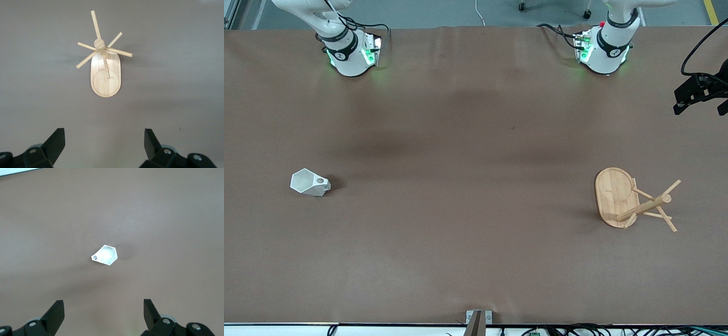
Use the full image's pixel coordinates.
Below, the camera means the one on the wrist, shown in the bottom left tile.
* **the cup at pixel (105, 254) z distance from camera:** 63.5 centimeters
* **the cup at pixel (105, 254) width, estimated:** 10.0 centimeters
